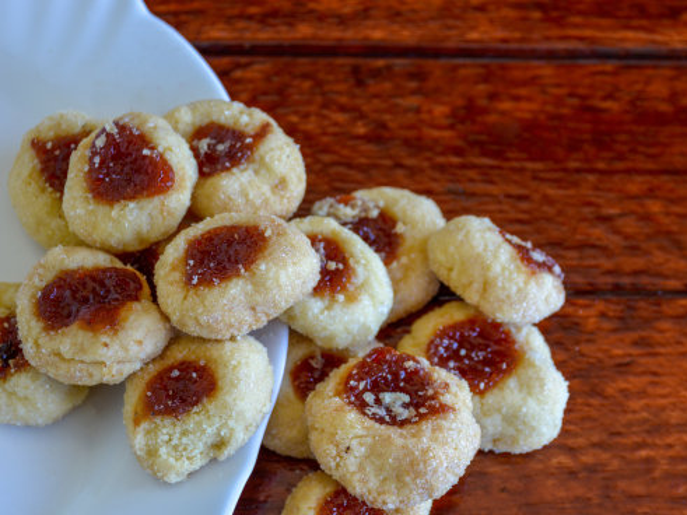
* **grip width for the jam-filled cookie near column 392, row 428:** 41 millimetres
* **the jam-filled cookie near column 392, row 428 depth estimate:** 324 millimetres
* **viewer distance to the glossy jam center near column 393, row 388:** 333 millimetres
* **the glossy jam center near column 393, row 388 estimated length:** 25 millimetres
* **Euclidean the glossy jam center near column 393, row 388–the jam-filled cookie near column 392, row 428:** 13 millimetres
